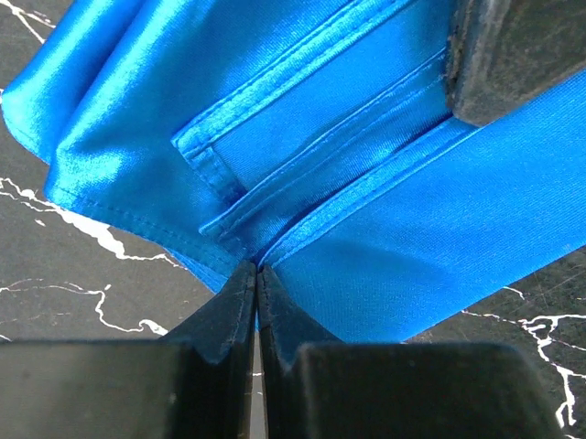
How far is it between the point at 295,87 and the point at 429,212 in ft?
0.192

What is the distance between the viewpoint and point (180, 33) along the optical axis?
0.102 m

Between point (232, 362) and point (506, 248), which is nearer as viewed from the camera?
point (232, 362)

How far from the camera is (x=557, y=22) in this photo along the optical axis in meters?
0.079

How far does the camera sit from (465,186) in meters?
0.127

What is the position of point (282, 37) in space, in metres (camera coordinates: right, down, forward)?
(-0.003, -0.052, 0.112)

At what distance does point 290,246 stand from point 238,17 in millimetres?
72

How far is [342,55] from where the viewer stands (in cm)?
11.3

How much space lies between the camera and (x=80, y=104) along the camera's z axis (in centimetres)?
10.5

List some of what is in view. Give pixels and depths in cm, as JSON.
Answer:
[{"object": "napkin", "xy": [430, 201], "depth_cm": 12.9}]

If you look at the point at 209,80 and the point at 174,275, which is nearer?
the point at 209,80

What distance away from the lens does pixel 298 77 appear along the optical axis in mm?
115

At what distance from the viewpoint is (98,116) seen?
0.342 ft

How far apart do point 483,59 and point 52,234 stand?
0.505 ft

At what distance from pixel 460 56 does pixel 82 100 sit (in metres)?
0.098

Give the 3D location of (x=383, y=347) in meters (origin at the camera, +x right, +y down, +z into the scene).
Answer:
(0.008, 0.011, 0.034)

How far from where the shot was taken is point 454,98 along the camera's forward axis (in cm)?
10.6

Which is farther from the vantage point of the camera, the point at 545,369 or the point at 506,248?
the point at 545,369
